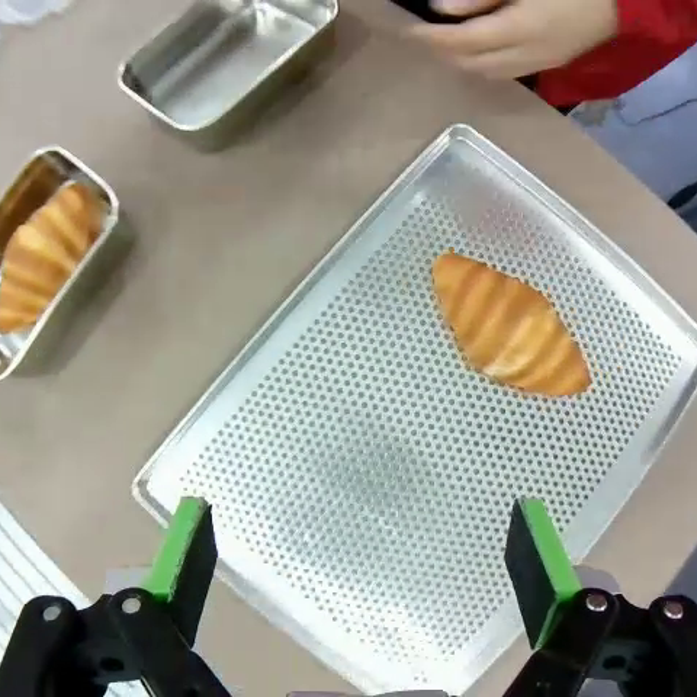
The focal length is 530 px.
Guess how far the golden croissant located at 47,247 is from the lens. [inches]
~14.5 inches
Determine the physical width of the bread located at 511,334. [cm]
~7.1 centimeters
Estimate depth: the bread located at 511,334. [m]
~0.356 meters
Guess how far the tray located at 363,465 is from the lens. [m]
~0.391 meters
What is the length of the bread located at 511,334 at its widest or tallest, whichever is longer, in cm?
~12.7 centimeters
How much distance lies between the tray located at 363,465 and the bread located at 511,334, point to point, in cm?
~14.5 centimeters
